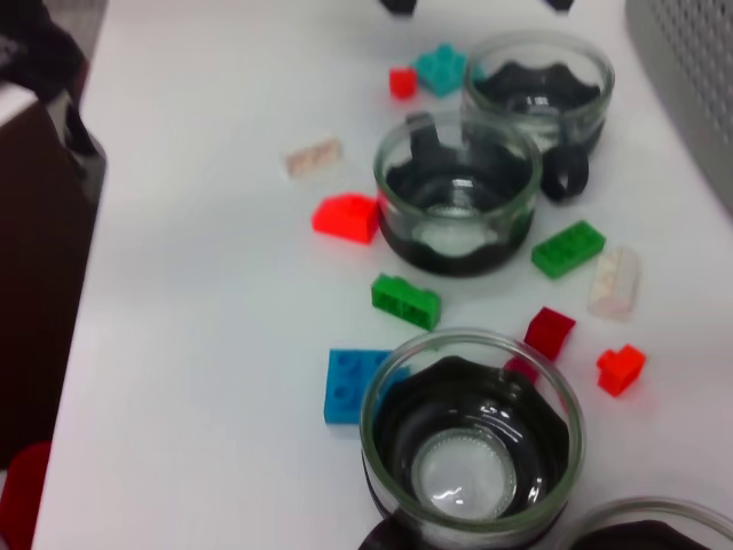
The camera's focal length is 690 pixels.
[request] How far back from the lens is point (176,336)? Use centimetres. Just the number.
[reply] 32.4
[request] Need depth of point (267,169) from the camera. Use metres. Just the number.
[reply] 0.395
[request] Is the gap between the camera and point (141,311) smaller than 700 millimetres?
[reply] yes
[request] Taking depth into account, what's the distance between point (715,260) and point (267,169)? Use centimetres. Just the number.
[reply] 23.7
